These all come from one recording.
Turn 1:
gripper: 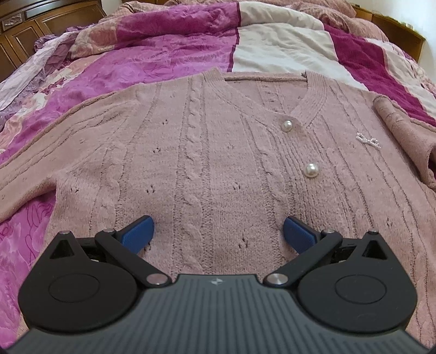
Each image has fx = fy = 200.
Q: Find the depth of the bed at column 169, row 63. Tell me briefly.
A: Approximately 36.3cm.
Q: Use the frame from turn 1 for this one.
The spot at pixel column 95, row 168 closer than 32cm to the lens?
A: Yes
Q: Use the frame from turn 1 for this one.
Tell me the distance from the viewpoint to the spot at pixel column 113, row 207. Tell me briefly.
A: Depth: 14.5cm.
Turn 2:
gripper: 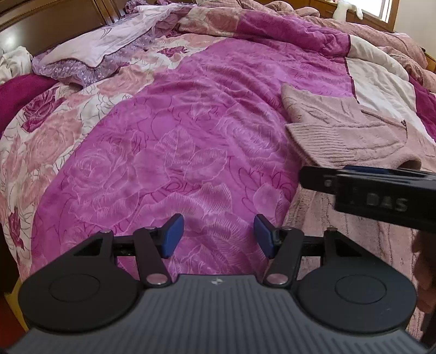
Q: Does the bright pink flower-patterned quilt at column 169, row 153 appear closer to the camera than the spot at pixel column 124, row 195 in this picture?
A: No
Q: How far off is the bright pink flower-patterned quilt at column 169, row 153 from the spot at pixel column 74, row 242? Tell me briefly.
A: Roughly 14.2cm in a straight line.
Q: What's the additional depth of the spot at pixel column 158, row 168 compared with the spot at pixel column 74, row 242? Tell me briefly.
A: Approximately 6.4cm.
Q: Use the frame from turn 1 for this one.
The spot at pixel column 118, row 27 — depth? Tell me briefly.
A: About 45.8cm from the camera.
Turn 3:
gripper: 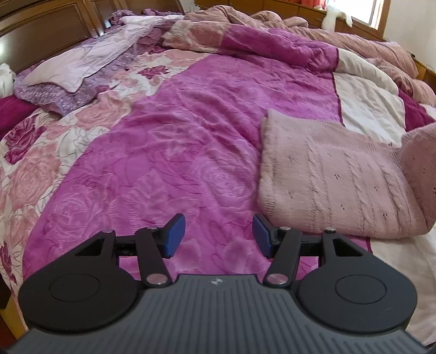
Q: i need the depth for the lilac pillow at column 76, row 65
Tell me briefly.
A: 36.0cm, roughly.
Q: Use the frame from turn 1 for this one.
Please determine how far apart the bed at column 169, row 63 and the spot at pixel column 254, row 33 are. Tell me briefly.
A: About 28.8cm, straight-line.
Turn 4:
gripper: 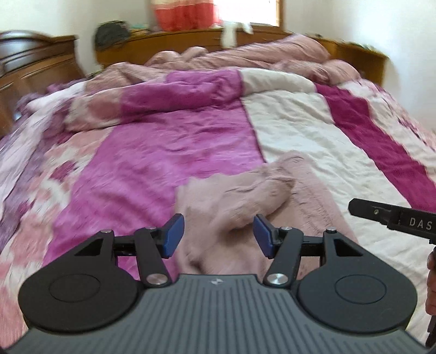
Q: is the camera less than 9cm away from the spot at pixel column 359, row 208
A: No
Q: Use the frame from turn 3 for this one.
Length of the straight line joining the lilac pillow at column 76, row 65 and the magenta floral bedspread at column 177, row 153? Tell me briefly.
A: Around 38.4cm, point to point.
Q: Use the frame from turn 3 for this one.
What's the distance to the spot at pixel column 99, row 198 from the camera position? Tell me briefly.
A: 21.4cm or so.
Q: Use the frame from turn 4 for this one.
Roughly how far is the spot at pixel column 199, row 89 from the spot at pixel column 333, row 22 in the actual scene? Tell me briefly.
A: 277.6cm
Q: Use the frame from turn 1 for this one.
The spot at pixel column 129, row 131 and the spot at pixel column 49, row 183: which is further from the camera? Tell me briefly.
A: The spot at pixel column 129, row 131, it's more distant.
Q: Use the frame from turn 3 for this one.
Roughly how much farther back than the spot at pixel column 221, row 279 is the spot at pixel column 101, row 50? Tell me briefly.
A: Depth difference is 36.4cm.
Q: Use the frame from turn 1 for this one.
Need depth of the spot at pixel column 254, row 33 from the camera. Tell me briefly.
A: I'd say 47.4cm.
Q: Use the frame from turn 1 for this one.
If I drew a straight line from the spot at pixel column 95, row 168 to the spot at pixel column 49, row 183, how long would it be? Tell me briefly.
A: About 5.2cm, straight-line.
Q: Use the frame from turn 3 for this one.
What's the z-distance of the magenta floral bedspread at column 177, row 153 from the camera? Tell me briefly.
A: I'd estimate 27.4cm.
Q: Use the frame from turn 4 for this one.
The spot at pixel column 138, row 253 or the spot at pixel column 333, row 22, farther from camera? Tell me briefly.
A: The spot at pixel column 333, row 22, it's more distant.
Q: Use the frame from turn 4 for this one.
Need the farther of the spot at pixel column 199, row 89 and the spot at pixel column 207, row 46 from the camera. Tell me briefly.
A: The spot at pixel column 207, row 46 is deeper.
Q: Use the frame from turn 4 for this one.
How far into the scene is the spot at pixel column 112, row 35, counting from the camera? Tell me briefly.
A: About 161.8cm from the camera.
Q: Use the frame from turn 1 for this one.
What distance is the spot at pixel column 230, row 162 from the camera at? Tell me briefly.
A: Roughly 17.7cm.
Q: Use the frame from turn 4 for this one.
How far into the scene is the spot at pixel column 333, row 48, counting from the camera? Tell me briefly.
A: The camera is 166.1cm from the spot at pixel column 333, row 48.
